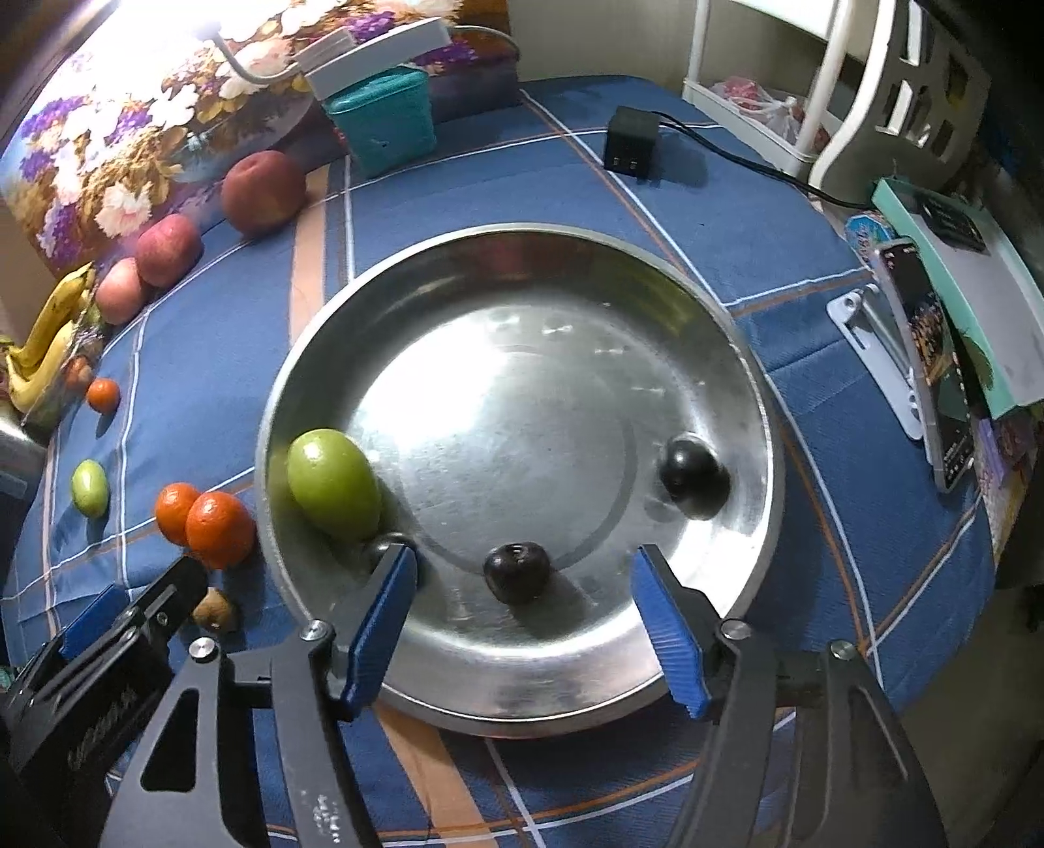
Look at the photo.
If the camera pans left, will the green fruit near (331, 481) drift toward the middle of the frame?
Yes
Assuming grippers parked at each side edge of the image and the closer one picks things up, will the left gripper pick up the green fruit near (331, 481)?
Yes
